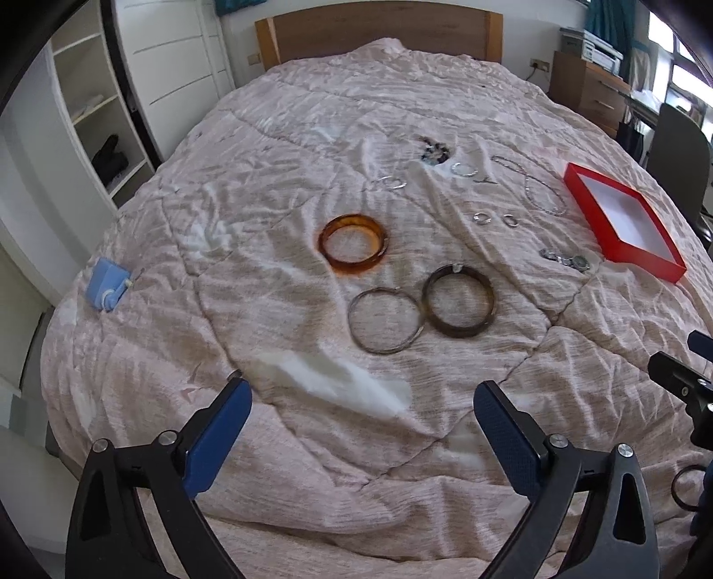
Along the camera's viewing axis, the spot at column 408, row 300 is 260 mm out.
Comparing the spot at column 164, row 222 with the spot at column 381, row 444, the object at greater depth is the spot at column 164, row 222.
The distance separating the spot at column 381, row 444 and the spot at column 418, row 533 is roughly 77 mm.
